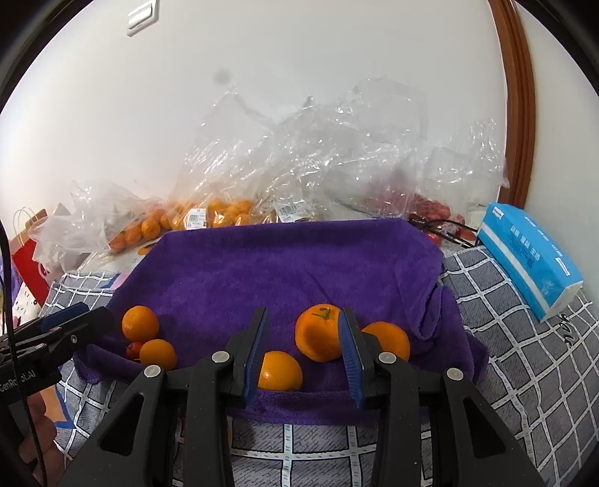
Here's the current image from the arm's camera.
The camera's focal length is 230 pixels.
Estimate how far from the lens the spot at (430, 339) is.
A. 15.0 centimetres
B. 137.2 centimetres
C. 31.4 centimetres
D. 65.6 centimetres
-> A
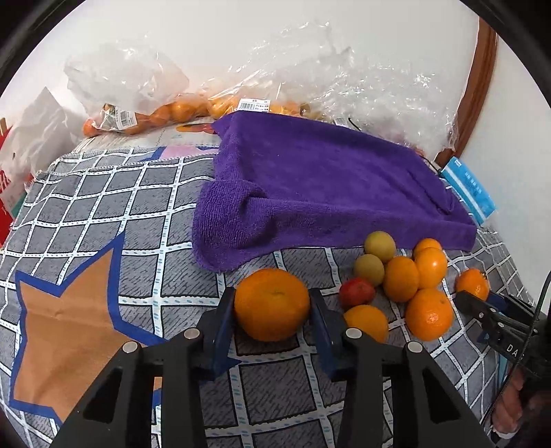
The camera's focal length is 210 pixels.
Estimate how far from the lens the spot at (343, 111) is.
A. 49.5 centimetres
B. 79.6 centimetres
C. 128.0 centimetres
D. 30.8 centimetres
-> D
